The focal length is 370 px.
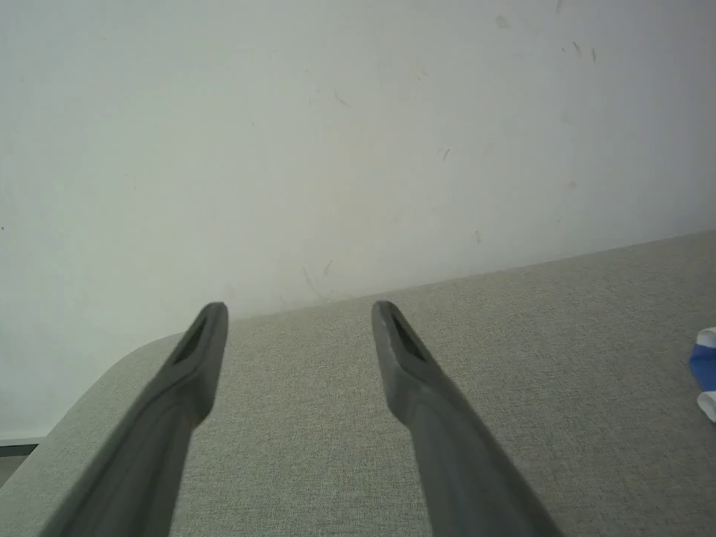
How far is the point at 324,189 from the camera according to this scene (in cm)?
52.6

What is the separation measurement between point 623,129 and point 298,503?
54.6cm

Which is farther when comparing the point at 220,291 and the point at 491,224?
the point at 220,291

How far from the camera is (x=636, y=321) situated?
0.956 ft

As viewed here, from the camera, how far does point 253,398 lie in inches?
12.56

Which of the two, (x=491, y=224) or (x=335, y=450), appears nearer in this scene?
(x=335, y=450)

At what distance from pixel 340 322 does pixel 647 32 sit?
1.559 feet

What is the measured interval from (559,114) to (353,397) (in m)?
0.424

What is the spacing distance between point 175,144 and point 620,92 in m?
0.576

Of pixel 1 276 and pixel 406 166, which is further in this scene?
pixel 1 276

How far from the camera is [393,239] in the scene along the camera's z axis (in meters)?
0.563

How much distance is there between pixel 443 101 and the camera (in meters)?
0.467

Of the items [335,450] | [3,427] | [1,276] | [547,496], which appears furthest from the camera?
[3,427]

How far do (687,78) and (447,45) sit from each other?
0.929ft

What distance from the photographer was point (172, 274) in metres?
0.606

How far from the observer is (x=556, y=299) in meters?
0.346

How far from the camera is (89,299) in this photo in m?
0.634

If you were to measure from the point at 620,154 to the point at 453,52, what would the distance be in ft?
0.824

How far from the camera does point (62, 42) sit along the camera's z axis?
43.1 centimetres

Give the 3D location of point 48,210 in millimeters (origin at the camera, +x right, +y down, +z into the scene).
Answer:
(-516, -96, 549)

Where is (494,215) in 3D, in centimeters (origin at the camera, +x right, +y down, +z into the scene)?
(18.9, -7.4, 54.1)

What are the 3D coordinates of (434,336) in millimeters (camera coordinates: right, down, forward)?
(67, 61, 339)

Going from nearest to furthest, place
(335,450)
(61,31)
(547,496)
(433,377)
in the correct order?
(433,377)
(547,496)
(335,450)
(61,31)
